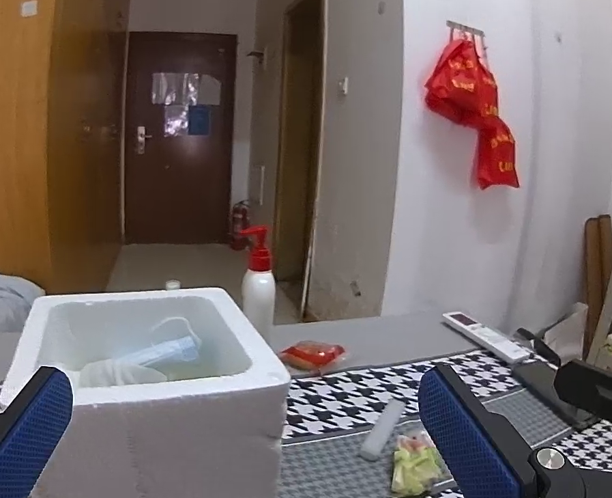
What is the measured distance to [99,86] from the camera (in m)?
2.16

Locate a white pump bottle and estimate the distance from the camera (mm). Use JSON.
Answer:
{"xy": [259, 280], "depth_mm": 497}

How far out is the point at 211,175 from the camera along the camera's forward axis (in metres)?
3.90

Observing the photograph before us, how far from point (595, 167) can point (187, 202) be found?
133.75 inches

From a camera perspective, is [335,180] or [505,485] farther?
[335,180]

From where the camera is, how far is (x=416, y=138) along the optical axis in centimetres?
152.7

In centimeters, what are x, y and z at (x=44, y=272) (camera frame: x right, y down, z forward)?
(-94.5, 9.0, 131.8)

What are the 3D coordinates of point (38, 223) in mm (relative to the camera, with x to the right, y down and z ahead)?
(-939, -92, 1268)

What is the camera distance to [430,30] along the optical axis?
143.7 centimetres

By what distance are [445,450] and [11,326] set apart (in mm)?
1349

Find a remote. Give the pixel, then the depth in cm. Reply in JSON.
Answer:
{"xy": [486, 335], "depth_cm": 66.8}

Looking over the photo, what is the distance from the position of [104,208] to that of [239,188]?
1.61m

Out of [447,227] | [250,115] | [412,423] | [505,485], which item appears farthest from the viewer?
[250,115]

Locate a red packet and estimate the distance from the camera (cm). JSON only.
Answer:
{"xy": [312, 356], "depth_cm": 56.5}

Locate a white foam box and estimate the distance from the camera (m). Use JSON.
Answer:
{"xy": [159, 427], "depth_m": 0.218}

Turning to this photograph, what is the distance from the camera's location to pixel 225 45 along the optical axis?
3.62m

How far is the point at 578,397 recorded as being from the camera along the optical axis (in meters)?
0.14

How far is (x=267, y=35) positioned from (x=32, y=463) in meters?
3.68

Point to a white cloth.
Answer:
(118,376)

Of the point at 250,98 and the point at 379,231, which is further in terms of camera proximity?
the point at 250,98

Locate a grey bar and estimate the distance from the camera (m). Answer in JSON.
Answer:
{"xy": [383, 427], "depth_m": 0.437}

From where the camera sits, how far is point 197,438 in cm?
23.2

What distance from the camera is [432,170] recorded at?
158.6 centimetres
